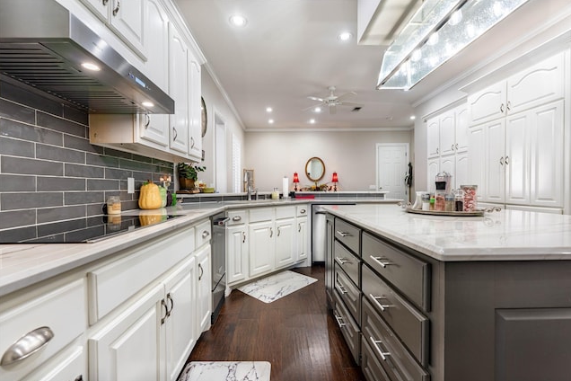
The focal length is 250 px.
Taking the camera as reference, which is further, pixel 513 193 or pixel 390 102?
pixel 390 102

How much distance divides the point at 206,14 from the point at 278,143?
15.2ft

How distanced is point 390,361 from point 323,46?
2.96 meters

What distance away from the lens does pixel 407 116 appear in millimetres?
5842

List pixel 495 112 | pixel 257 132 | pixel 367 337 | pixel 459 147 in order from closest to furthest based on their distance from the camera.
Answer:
pixel 367 337
pixel 495 112
pixel 459 147
pixel 257 132

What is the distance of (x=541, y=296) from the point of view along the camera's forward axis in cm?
65

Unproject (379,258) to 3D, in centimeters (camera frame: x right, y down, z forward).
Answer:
(40, 29, 105)

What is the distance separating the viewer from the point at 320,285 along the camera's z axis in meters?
2.75

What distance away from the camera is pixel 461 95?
3603 mm

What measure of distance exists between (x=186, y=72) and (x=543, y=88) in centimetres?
318

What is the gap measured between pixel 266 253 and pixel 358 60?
2.66m

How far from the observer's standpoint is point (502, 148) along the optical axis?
2.67 metres

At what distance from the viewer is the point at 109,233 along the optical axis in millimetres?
883

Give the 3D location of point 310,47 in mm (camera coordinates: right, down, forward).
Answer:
(283, -1636, 2843)

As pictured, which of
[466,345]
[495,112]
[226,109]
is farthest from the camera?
[226,109]

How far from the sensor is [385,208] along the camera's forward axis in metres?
1.83

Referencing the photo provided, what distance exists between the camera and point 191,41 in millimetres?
2364

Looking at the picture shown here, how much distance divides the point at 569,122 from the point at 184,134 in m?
3.20

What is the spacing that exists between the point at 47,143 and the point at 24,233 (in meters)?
0.44

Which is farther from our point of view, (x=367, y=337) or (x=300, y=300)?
(x=300, y=300)

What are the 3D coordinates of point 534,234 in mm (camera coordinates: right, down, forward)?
(783, 140, 780)

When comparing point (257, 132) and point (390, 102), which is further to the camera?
point (257, 132)

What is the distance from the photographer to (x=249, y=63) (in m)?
3.24
